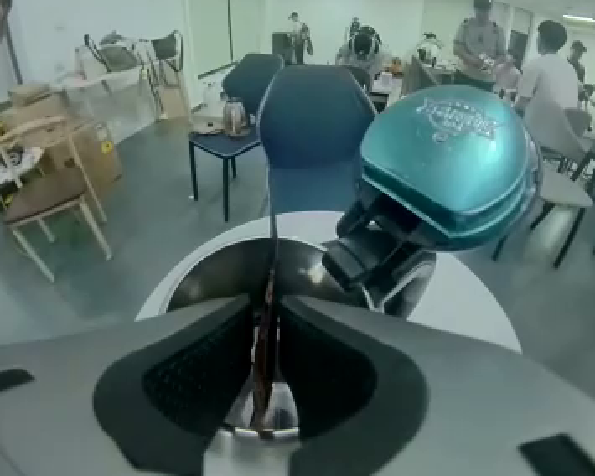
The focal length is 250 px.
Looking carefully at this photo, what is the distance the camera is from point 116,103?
1955 millimetres

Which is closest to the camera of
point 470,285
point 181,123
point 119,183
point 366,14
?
point 470,285

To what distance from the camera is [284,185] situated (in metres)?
1.03

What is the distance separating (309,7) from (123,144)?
5508 millimetres

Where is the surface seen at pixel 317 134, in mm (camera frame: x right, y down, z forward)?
(89, -407, 964)

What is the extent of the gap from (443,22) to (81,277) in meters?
8.40

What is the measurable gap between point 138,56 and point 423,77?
2.26 meters

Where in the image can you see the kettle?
(203,280)

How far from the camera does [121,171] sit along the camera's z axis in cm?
173.4

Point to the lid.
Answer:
[446, 165]

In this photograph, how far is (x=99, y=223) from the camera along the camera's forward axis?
54.90 inches

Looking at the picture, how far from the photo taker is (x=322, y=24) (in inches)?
187.35

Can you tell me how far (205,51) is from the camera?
3288 mm

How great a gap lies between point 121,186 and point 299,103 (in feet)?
5.31

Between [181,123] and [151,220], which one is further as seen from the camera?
[181,123]

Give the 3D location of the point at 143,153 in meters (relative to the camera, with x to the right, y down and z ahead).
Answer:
(-1.469, -0.758, 2.044)

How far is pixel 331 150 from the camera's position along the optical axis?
1016 millimetres

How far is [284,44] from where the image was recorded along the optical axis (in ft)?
16.60

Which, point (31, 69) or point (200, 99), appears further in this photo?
point (200, 99)
